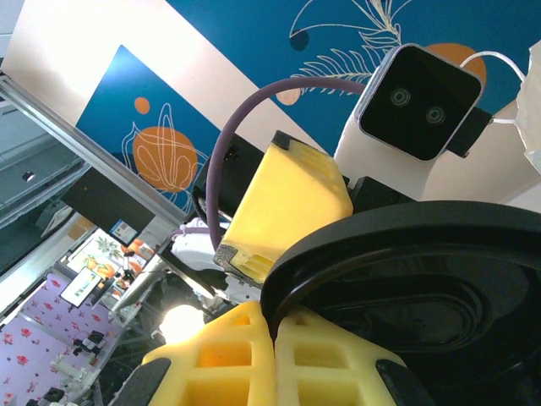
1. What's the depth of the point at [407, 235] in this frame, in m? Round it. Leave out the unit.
0.06
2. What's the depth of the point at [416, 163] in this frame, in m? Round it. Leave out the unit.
0.16
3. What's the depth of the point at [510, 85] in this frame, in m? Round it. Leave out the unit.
0.58
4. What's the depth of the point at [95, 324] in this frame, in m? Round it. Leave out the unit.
3.59
